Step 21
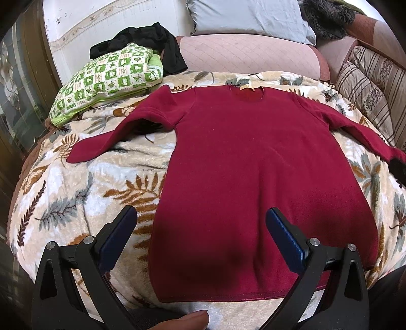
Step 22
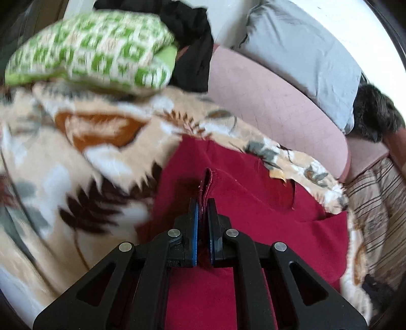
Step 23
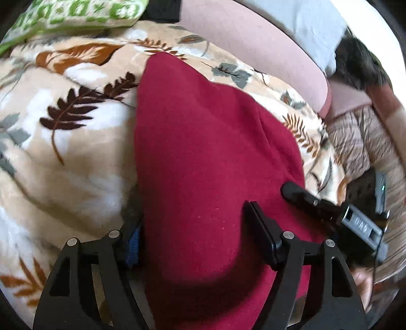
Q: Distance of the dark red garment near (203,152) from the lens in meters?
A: 0.104 meters.
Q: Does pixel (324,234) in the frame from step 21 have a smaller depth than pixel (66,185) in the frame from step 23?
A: No.
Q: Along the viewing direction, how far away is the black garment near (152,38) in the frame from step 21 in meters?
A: 0.466 meters.
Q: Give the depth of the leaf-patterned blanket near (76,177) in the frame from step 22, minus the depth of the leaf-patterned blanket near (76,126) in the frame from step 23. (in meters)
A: 0.023 meters.
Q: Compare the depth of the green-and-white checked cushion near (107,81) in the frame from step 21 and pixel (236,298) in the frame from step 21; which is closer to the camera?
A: Pixel (236,298) in the frame from step 21.
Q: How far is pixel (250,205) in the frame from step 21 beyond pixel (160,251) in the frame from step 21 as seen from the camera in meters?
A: 0.036 meters.
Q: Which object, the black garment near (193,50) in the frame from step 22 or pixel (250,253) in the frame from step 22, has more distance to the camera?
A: The black garment near (193,50) in the frame from step 22.
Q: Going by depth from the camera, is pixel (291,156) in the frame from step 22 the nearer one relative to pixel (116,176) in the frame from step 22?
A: No.
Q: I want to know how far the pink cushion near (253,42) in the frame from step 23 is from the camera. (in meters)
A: 0.315 meters.
